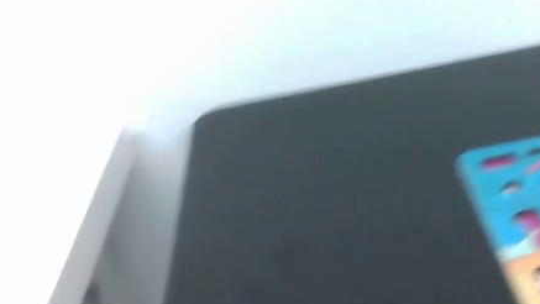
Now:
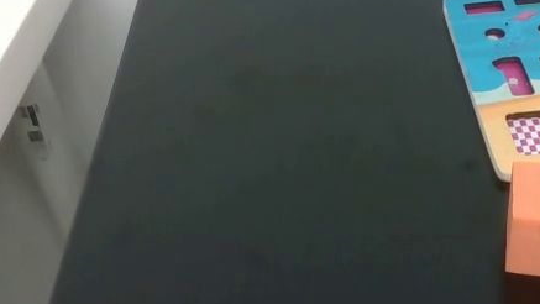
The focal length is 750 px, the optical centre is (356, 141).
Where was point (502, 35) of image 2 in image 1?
[520, 187]
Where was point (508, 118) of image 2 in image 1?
[535, 271]
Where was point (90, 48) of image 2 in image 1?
[138, 225]
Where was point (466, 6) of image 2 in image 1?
[483, 162]
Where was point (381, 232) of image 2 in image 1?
out of view
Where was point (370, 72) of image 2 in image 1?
[401, 236]
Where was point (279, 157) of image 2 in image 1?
out of view
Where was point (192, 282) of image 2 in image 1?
out of view
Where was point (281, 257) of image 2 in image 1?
out of view
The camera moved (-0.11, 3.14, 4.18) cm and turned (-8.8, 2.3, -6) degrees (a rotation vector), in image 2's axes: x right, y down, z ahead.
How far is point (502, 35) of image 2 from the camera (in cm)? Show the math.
In image 1: (520, 187)
Lens distortion: small
Corrected for the turn = (520, 187) rotated by (8.8, -2.3, 6) degrees = (489, 87)
Disparity in y = 87 - 35 = 52 px
Pixels from centre = 87 - 141 = -54 px
Depth = (focal length · move down - pixels from centre · move ahead) / disparity = (750 · 3.14 - (-54) · 4.18) / 52 = (2355 - (-225.72)) / 52 = 2580.72 / 52 = 49.6 cm
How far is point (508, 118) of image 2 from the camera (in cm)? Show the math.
In image 1: (535, 271)
Lens distortion: small
Corrected for the turn = (535, 271) rotated by (8.8, -2.3, 6) degrees = (493, 170)
Disparity in y = 170 - 118 = 52 px
Pixels from centre = 170 - 141 = 29 px
Depth = (focal length · move down - pixels from centre · move ahead) / disparity = (750 · 3.14 - 29 · 4.18) / 52 = (2355 - 121.22) / 52 = 2233.78 / 52 = 43.0 cm
